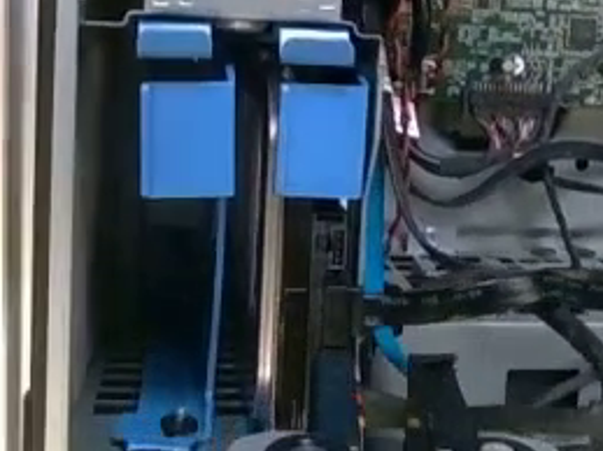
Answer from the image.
Which is further off, the disk at x=317, y=291 or the surface at x=3, y=94?
The surface at x=3, y=94

Which is further off, the surface at x=571, y=187 or the surface at x=345, y=140?
The surface at x=571, y=187

Which is further off, the surface at x=192, y=308 or the surface at x=362, y=149?
The surface at x=192, y=308

what is distance of the surface at x=47, y=17 to the camera
Report lengths in mm. A rough figure will do.
About 187 mm

